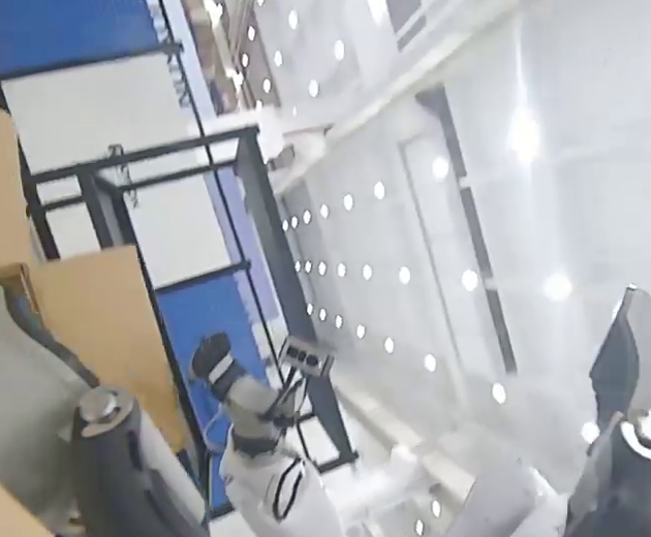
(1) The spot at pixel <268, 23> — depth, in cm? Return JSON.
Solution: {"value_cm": 698.1}
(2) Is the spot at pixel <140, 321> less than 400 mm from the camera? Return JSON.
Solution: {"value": false}
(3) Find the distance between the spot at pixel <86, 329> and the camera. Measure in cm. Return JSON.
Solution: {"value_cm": 47.2}
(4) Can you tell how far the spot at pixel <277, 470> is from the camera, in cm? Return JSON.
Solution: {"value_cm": 62.9}
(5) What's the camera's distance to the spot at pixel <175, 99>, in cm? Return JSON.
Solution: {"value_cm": 303.3}
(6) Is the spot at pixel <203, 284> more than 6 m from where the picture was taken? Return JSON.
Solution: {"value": false}
